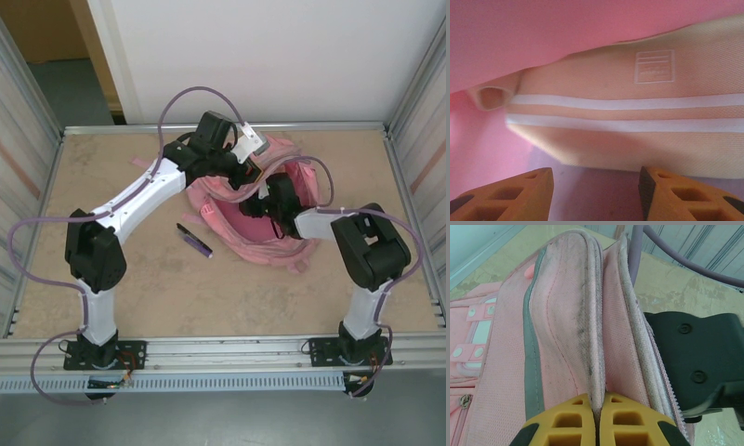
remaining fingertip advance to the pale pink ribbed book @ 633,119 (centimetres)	2
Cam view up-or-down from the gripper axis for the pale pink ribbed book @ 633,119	up
